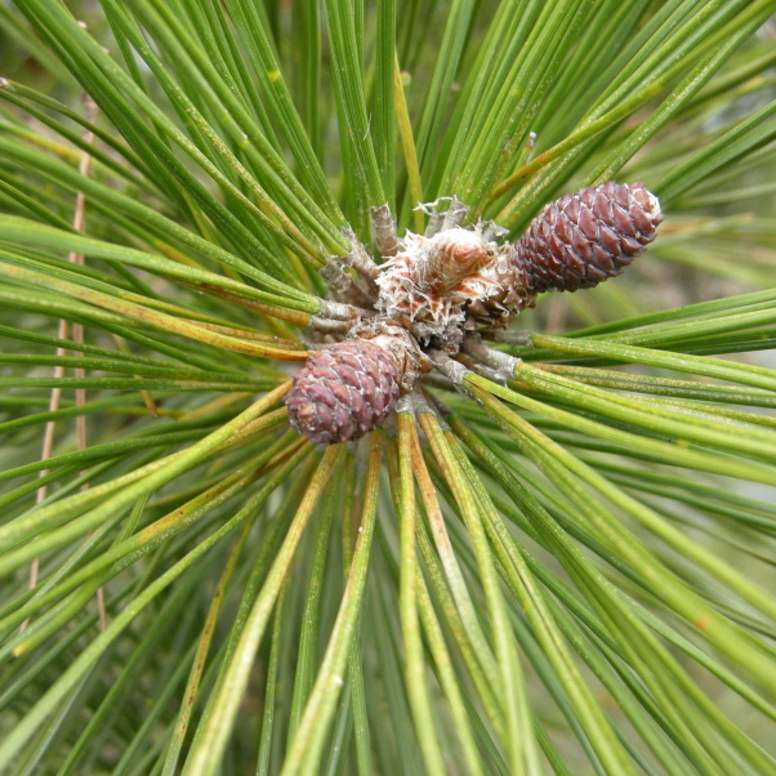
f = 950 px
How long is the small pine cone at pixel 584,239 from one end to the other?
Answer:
roughly 2.2 centimetres
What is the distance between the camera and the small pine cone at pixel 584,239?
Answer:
roughly 12.2 centimetres
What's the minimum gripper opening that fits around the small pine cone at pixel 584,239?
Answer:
roughly 1.2 centimetres
